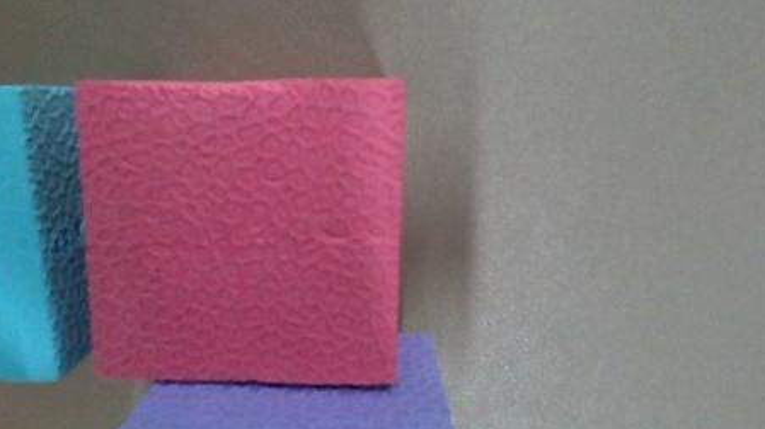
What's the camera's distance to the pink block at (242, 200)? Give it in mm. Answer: The camera is separated from the pink block at (242, 200) by 114mm.
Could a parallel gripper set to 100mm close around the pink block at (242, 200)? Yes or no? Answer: Yes.
